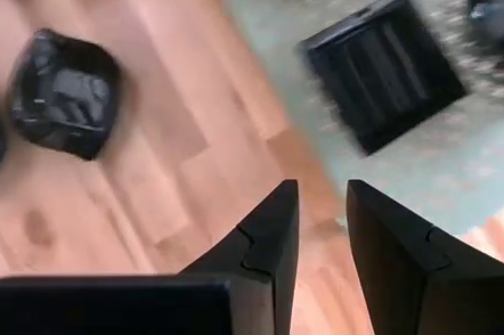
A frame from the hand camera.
The black mini plate at (x=380, y=65): how wide, in centimeters? Reply in plain English.

Edge to edge, the black mini plate at (x=380, y=65) spans 6.4 cm.

Need depth of the black mini plate at (x=380, y=65) from the camera. Answer in centimeters. Reply in plain English.

From where the picture was taken, the black mini plate at (x=380, y=65) is about 18.9 cm away.

